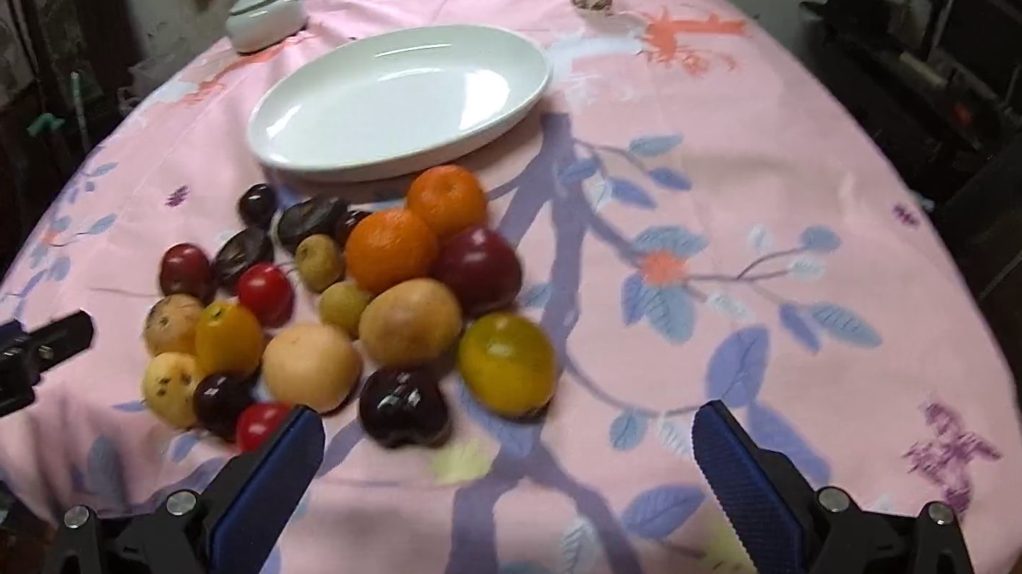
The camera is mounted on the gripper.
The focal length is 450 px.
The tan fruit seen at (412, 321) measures 4.4 cm across.
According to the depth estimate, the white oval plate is 35.4 cm from the camera.
